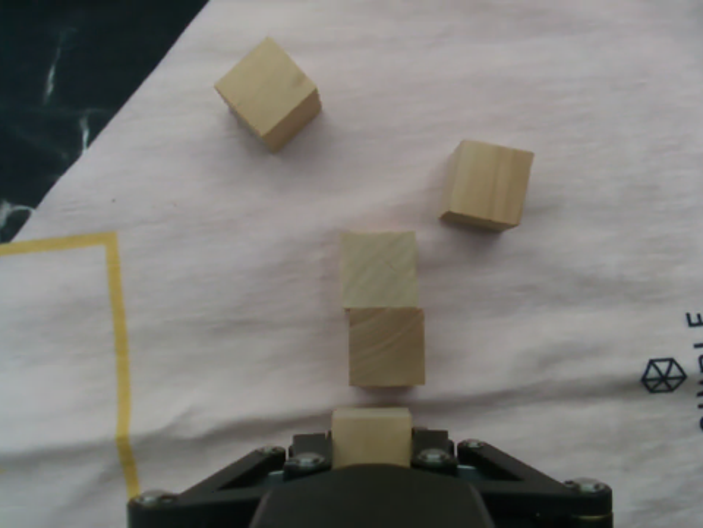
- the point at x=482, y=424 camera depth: 28.0 centimeters
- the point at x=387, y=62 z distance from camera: 29.1 centimeters
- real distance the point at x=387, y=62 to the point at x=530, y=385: 15.4 centimeters
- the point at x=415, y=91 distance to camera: 29.0 centimeters
